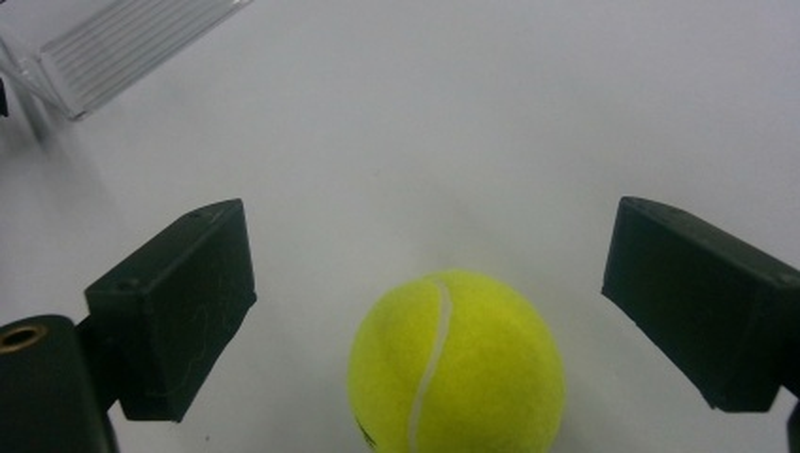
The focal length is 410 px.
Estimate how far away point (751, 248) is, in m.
0.07
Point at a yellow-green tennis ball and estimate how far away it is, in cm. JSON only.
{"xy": [457, 372], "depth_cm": 10.1}
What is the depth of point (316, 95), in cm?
23.7
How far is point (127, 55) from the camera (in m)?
0.28
